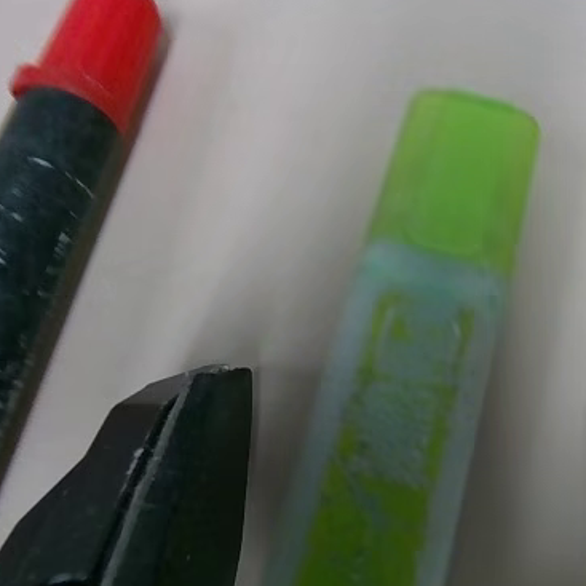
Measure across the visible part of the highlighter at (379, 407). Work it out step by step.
Actual span ≈ 2.3 cm
Edge pixels: (317, 388), (475, 436)
Apparent span = √((475 - 317)² + (436 - 388)²) = 165 px
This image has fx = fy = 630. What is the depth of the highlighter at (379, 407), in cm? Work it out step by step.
Depth = focal length × actual span / apparent span = 630 × 2.3 / 165 = 8.8 cm
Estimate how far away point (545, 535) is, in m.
0.095
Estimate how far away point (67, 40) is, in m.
0.108
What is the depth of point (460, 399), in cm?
8.8
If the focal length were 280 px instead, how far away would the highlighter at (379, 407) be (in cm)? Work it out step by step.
Depth = focal length × actual span / apparent span = 280 × 2.3 / 165 = 3.9 cm
